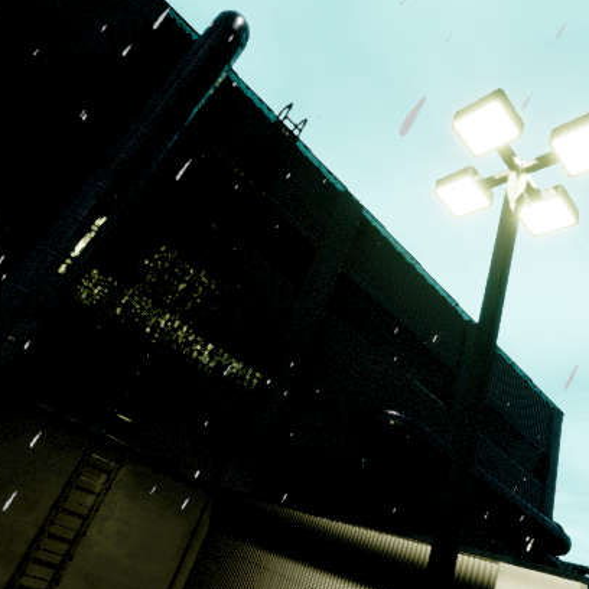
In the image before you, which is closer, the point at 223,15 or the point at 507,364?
the point at 223,15

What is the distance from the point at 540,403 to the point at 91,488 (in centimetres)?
2050

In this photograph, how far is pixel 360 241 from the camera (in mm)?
15844

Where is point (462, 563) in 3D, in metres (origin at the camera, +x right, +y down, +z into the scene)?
(2.23, 3.57, 5.85)

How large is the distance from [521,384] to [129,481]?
18123 mm

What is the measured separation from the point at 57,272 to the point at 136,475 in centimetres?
464

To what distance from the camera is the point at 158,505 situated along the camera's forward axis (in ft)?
33.0

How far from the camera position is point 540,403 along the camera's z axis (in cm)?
2188

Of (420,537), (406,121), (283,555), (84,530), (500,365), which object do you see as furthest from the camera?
(500,365)

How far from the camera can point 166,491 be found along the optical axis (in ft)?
33.6

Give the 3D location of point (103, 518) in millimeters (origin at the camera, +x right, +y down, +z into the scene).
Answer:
(-3888, 4593, 9357)

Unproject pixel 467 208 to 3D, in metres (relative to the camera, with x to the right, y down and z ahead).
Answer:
(2.78, -1.37, 7.39)

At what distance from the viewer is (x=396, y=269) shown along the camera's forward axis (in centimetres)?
1679

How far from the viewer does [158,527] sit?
9.96m

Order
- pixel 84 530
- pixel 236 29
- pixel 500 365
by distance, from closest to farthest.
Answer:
pixel 84 530 → pixel 236 29 → pixel 500 365

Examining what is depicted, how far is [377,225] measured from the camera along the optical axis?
53.7ft

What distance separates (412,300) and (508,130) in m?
11.3

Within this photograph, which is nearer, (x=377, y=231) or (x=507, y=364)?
(x=377, y=231)

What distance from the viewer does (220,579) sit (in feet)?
29.9

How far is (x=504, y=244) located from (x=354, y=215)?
394 inches

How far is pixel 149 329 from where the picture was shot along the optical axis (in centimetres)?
1074

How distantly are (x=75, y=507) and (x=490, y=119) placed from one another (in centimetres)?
994

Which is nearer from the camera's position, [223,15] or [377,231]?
[223,15]
